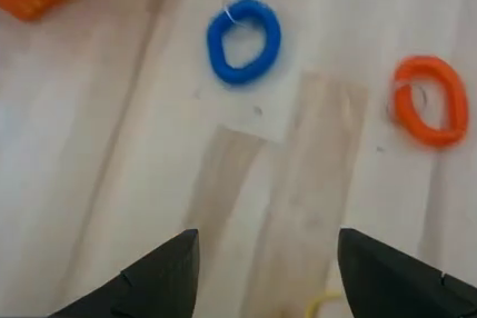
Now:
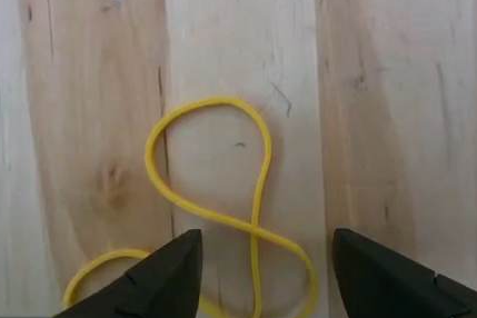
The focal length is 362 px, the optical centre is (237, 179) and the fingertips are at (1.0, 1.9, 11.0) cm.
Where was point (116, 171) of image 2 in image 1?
[285, 312]
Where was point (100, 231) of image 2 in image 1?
out of view
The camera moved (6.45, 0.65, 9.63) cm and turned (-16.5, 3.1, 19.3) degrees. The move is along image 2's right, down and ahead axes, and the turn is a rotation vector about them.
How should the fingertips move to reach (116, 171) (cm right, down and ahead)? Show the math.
Same point in image 1: (285, 312)
Lens distortion: small
Corrected for the turn = (285, 312) rotated by (16.5, -3.1, -19.3) degrees = (285, 185)
Shift in x = 285 − 116 = 169 px
Pixels from centre = 285 − 237 = 48 px
Depth = (focal length × move right − pixels from centre × move ahead) ÷ shift = (362 × 6.45 − 48 × 9.63) ÷ 169 = (2334.9 − 462.24) ÷ 169 = 1872.66 ÷ 169 = 11.1 cm
Right of the camera = (x − centre x) × depth ÷ focal length = (116 − 237) × 11.1 ÷ 362 = -3.7 cm
Down from the camera = (y − centre y) × depth ÷ focal length = (171 − 179) × 11.1 ÷ 362 = -0.2 cm
Offset = (right, down, depth) − fingertips = (-3.7, -0.2, 11.1) − (1.0, 1.9, 11.0) = (-4.7, -2.1, 0.1) cm
If I closed now, would that point be between the fingertips? no
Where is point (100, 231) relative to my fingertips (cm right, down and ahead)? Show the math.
Same point in image 1: out of view, so can't triangulate
Depth by eye ≈ 10.9 cm
Right of the camera = (x − centre x) × depth ÷ focal length = (100 − 237) × 10.9 ÷ 362 = -4.1 cm
Down from the camera = (y − centre y) × depth ÷ focal length = (231 − 179) × 10.9 ÷ 362 = 1.6 cm
Offset = (right, down, depth) − fingertips = (-4.1, 1.6, 10.9) − (1.0, 1.9, 11.0) = (-5.1, -0.3, -0.1) cm
If I closed now, would that point be between the fingertips? no
